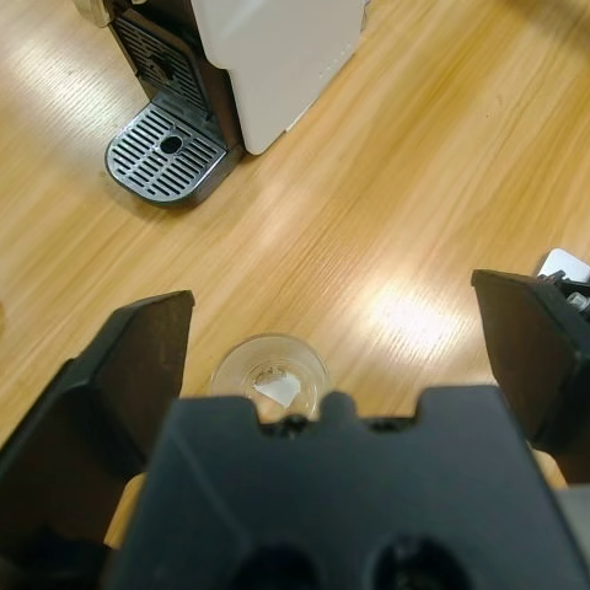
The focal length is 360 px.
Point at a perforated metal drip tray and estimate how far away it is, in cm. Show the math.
Location: (160, 156)
Opposite edges: (119, 133), (202, 183)
Size in the image = sqrt((202 - 119)^2 + (183 - 133)^2) = 97 px
Real size ≈ 8.4 cm
Distance from the camera = focal length * real size / size in the image = 360 * 8.4 / 97 = 31.2 cm
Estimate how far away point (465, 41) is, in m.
0.40
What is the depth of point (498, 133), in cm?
37.2
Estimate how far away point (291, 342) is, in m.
0.23
